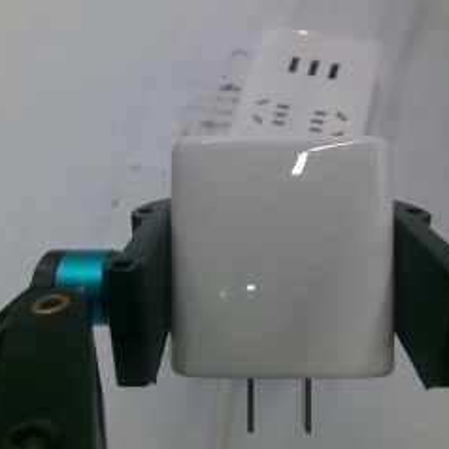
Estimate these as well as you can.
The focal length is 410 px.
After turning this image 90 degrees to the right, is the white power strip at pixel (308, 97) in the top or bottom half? Bottom
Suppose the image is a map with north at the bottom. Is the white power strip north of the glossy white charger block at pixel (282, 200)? No
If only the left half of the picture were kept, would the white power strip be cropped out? Yes
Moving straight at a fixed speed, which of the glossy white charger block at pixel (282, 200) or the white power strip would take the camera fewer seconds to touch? The glossy white charger block
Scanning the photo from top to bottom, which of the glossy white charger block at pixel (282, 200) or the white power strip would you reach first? The white power strip
